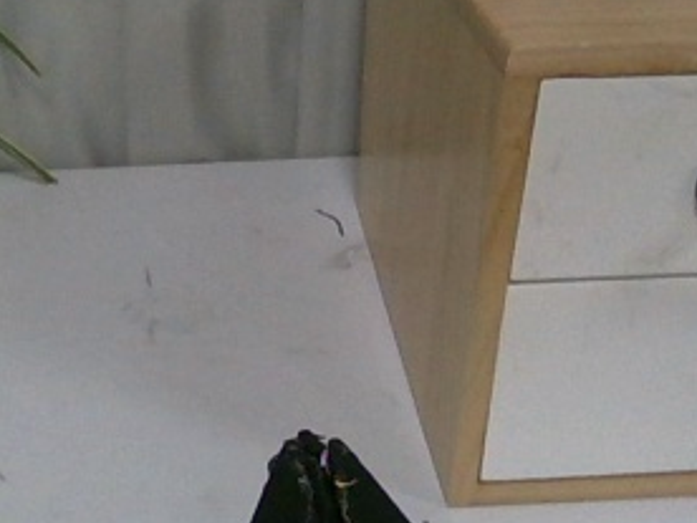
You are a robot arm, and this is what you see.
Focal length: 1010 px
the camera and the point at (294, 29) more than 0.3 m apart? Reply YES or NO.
YES
